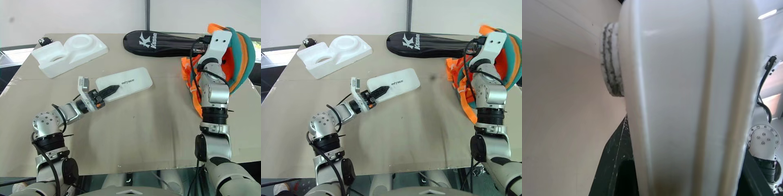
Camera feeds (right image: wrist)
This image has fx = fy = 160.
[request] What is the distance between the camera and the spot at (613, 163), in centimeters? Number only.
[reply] 6.1
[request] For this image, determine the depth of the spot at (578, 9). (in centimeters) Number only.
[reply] 22.1
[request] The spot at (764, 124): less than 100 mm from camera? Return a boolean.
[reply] false
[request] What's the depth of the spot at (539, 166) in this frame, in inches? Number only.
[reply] 4.2
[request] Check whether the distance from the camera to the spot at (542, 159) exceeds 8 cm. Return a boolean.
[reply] true
